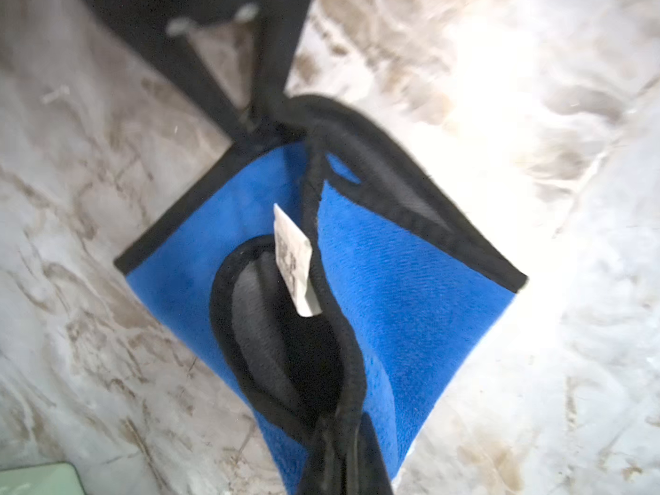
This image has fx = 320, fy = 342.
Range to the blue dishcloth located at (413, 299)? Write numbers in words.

One hundred fifty-eight millimetres

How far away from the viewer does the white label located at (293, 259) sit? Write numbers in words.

One hundred twenty-five millimetres

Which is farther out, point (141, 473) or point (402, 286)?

Point (141, 473)

